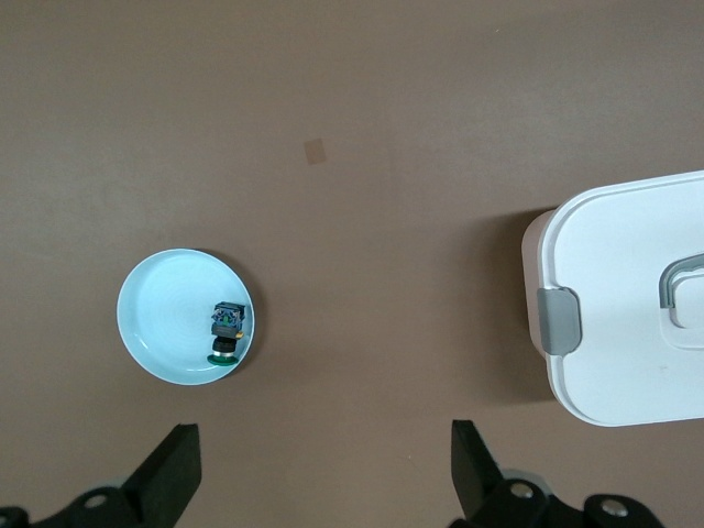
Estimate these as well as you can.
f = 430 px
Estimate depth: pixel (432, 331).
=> 0.567 metres
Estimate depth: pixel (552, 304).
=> 0.402 metres
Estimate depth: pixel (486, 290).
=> 0.557 metres
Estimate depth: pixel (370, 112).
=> 0.533 metres
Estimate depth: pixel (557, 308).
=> 0.402 metres
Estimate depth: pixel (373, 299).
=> 0.565 metres
